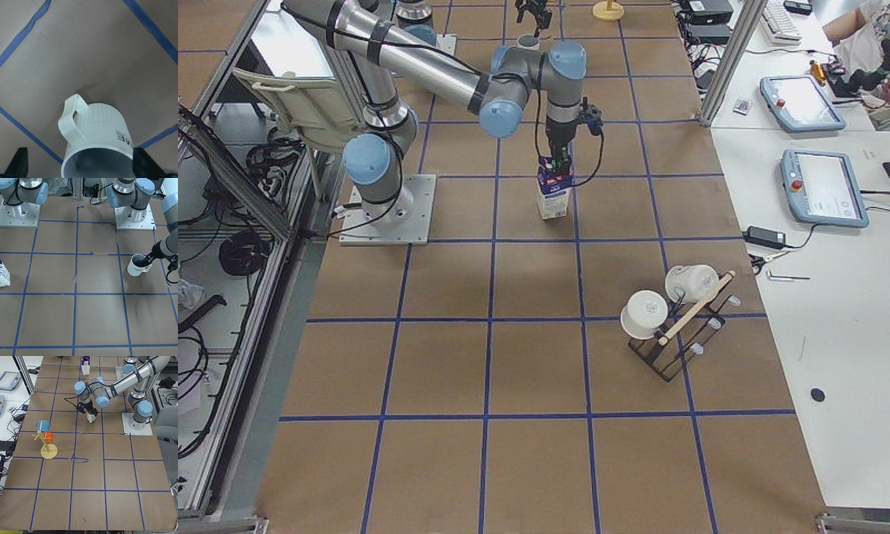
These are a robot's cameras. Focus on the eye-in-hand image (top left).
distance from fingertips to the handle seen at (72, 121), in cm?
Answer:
2.9
